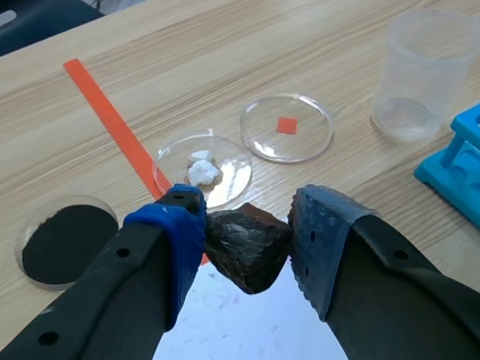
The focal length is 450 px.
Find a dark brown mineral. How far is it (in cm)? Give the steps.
Pixel: (247, 241)
Edge pixels: (224, 275), (264, 211)
Apparent size = √((264 − 224)² + (275 − 211)²) = 75 px
True size ≈ 2.5 cm
Depth = focal length × true size ÷ apparent size = 450 × 2.5 ÷ 75 = 15.0 cm
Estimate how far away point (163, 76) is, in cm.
50.7
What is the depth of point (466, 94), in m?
0.461
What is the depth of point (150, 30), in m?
0.562
